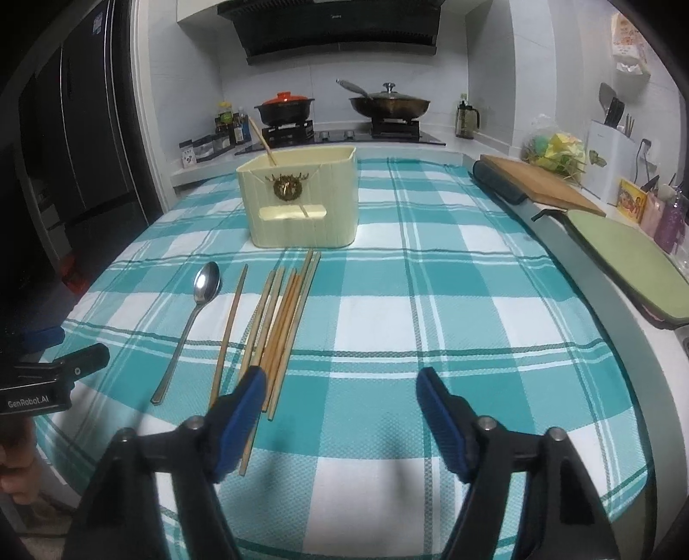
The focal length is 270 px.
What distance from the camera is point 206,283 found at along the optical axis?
300mm

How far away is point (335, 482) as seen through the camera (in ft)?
0.485

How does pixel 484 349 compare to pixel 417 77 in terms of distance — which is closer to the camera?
pixel 484 349

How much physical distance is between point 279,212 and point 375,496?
1.096ft

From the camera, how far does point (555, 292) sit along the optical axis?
0.871 feet

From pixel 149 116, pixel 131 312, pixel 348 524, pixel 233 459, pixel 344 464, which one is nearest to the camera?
pixel 233 459

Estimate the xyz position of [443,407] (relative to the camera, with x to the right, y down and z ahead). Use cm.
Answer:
(3.6, 3.8, 8.1)

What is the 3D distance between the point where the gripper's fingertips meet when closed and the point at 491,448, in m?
0.083

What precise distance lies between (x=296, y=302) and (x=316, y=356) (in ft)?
0.251

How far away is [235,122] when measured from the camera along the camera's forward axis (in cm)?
99.9

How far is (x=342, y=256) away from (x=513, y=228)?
0.324 meters

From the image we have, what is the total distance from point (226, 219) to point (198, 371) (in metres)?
0.362

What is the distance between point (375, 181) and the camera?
1.900 feet

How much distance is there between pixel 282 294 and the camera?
29.7 cm

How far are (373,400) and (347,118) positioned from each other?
1.310 meters

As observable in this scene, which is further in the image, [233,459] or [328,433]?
[328,433]

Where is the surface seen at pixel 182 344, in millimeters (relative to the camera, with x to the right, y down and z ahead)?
(-171, 51, 248)

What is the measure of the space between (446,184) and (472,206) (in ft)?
0.456

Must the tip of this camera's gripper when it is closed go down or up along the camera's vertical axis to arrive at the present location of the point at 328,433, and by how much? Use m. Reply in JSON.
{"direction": "down", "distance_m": 0.063}

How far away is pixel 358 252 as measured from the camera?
0.352 m

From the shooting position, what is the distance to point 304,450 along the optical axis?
16.7 cm

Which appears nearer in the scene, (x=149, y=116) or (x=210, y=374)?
(x=210, y=374)

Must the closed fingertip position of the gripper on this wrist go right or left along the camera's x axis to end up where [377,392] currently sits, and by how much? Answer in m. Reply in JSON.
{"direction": "right", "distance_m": 0.028}

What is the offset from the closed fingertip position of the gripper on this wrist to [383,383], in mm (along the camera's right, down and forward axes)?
(34, 33, 78)

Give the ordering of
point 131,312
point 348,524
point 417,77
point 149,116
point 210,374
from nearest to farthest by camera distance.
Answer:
1. point 348,524
2. point 210,374
3. point 131,312
4. point 149,116
5. point 417,77

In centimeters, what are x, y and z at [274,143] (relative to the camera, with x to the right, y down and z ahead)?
(-24.8, -58.9, 86.3)

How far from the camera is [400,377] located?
0.690 feet
